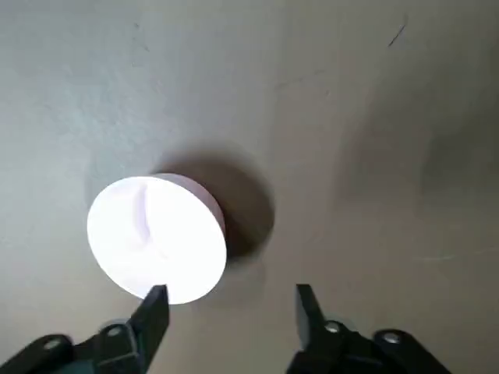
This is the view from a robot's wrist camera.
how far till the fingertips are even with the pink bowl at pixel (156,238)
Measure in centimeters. Around 14.2 centimeters to go.
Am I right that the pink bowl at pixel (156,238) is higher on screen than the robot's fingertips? Yes.
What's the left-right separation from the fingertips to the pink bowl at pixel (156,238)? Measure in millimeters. Around 85 millimeters left.
